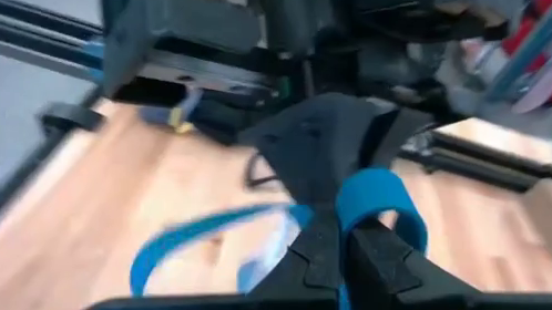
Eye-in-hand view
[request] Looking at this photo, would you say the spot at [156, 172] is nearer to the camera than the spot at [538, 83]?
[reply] Yes.
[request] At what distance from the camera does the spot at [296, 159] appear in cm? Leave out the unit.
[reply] 15.1
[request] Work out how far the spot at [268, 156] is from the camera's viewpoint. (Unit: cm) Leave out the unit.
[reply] 16.0
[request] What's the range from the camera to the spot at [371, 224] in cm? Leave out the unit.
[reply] 8.6
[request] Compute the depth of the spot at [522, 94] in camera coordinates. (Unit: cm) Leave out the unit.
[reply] 251.8
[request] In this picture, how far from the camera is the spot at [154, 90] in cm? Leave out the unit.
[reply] 13.3
